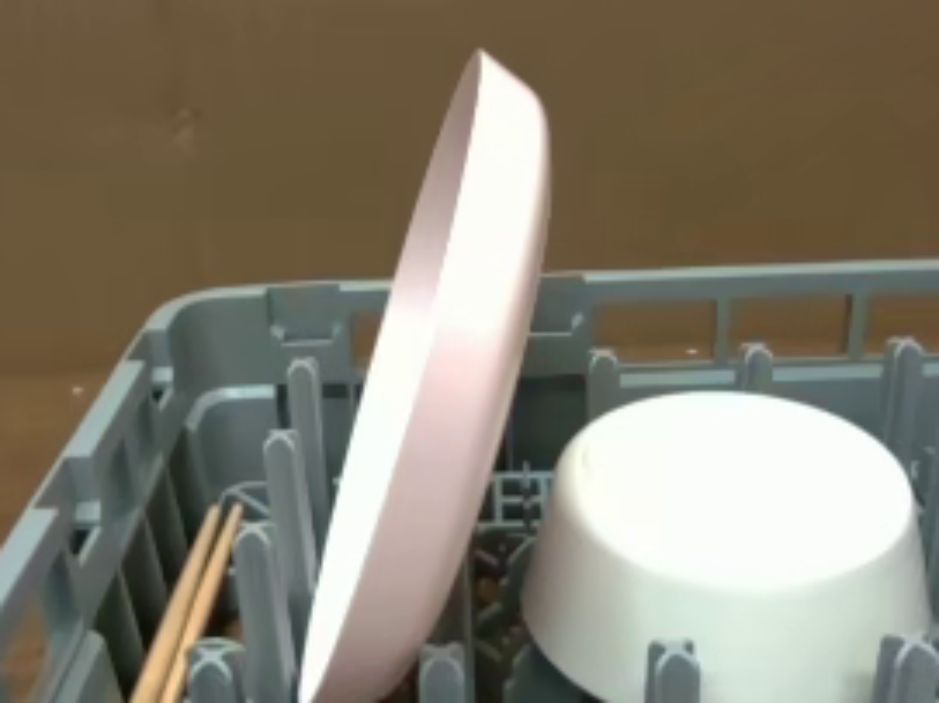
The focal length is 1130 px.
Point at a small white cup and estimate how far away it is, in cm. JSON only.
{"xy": [729, 535], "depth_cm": 28.7}
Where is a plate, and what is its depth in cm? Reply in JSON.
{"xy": [466, 278], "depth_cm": 22.9}
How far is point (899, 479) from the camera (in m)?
0.308
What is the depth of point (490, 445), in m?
0.234
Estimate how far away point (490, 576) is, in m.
0.414
